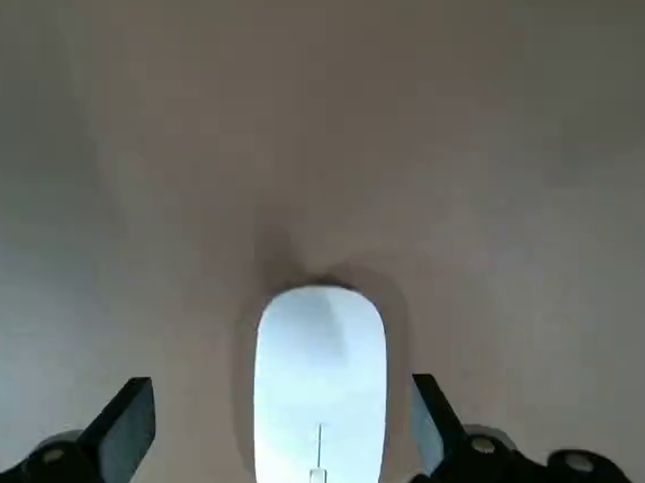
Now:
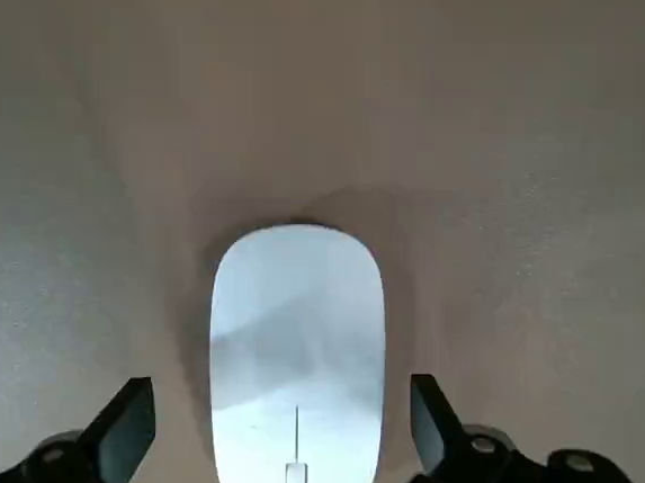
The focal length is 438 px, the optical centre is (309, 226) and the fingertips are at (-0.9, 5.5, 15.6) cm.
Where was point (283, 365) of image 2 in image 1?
[308, 395]
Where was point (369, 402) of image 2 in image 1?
[375, 421]
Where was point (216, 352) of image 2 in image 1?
[258, 386]
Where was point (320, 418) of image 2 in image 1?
[337, 434]
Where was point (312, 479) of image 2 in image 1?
[330, 482]
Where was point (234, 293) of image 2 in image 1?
[272, 341]
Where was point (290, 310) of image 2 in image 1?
[315, 353]
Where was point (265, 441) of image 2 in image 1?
[293, 453]
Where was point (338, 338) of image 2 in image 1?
[351, 374]
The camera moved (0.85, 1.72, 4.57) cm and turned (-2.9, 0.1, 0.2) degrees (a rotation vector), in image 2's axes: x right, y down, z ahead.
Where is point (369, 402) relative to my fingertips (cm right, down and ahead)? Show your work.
In image 1: (375, 421)
Lens distortion: small
Without the rotation = (375, 421) rotated by (2.9, -0.1, -0.2) degrees = (373, 395)
Parallax in y = 395 − 402 = -7 px, too small to triangulate
Depth ≈ 14.4 cm
Right of the camera = (x − centre x) × depth ÷ focal length = (369 − 309) × 14.4 ÷ 438 = 2.0 cm
Down from the camera = (y − centre y) × depth ÷ focal length = (402 − 226) × 14.4 ÷ 438 = 5.8 cm
Offset = (right, down, depth) − fingertips = (2.0, 5.8, 14.4) − (-0.9, 5.5, 15.6) = (2.9, 0.3, -1.2) cm
Would the fingertips close on that exact spot? maybe
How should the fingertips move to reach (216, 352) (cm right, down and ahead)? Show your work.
In image 1: (258, 386)
Lens distortion: small
Without the rotation = (258, 386) rotated by (2.9, -0.1, -0.2) degrees = (259, 362)
Parallax in x = 259 − 216 = 43 px
Pixels from centre = 259 − 309 = -50 px
Depth = (focal length × move right − pixels from centre × move ahead) ÷ parallax = (438 × 0.85 − (-50) × 4.57) ÷ 43 = (372.3 − (-228.5)) ÷ 43 = 600.8 ÷ 43 = 14.0 cm
Right of the camera = (x − centre x) × depth ÷ focal length = (216 − 309) × 14.0 ÷ 438 = -3.0 cm
Down from the camera = (y − centre y) × depth ÷ focal length = (352 − 226) × 14.0 ÷ 438 = 4.0 cm
Offset = (right, down, depth) − fingertips = (-3.0, 4.0, 14.0) − (-0.9, 5.5, 15.6) = (-2.1, -1.5, -1.6) cm
Would the fingertips close on that exact spot? maybe
